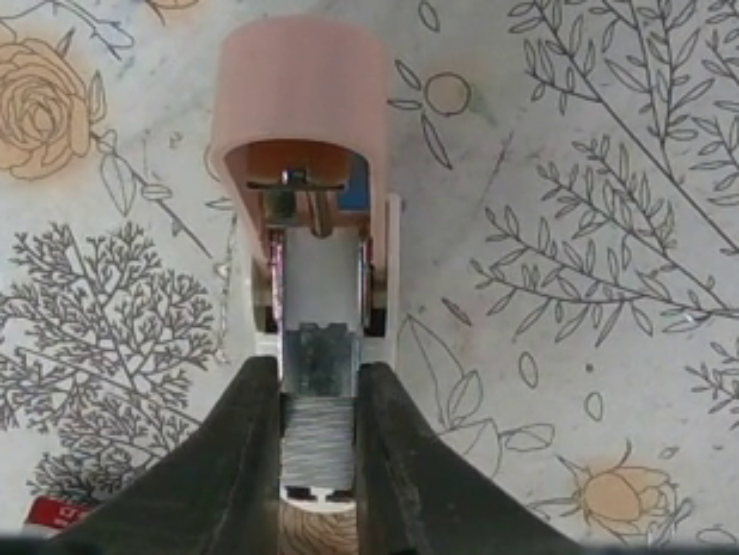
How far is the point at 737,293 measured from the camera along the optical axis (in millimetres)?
185

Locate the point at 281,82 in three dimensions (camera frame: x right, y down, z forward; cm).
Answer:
(-1.0, -2.1, 10.2)

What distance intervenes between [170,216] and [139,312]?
21 millimetres

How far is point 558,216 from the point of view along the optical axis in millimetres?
182

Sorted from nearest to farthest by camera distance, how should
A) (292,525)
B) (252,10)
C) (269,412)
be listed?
(269,412)
(252,10)
(292,525)

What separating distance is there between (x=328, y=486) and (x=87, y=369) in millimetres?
66

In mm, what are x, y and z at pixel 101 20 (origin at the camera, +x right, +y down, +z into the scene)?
(-51, -49, 174)

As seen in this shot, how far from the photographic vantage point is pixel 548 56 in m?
0.175

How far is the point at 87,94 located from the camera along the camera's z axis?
178mm

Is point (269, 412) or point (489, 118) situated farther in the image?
point (489, 118)

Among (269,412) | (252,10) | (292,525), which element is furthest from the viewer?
(292,525)

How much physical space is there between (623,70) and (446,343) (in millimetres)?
62

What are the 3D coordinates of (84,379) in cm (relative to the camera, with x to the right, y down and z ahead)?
(-5.9, 2.1, 19.2)

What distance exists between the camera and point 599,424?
19.3 cm

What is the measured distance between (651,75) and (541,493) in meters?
0.087

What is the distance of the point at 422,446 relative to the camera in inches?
4.09

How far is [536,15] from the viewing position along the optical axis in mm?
173

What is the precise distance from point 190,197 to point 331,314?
0.050 meters

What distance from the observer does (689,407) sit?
0.628 ft

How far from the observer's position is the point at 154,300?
188mm

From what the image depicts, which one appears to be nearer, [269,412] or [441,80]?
[269,412]

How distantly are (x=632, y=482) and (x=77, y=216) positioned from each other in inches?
4.93
